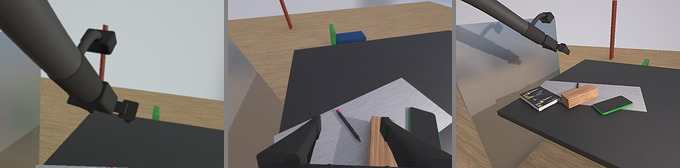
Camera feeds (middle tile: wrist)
> Along the viewing direction, how far away is point (300, 42)? Round it.
around 236 cm
> For this image, determine the depth of the block at (378, 146). Round it.
around 26 cm
> Looking at this photo, what's the depth of the phone at (424, 126)? Round it.
around 32 cm
> What is the Euclidean distance between the pen at (348, 125) and the phone at (424, 126)? Round it.
around 23 cm
> Is the gap between the camera and the pen at (348, 125) smaller than 60 cm? Yes or no?
yes
> Depth to point (250, 102), please. Round it.
around 63 cm
> Is point (368, 76) farther from the camera than point (337, 145), or is it the other way around?
point (368, 76)
> Going by depth from the camera, is point (228, 101) the nearer one relative to point (264, 139)? Yes or no?
yes
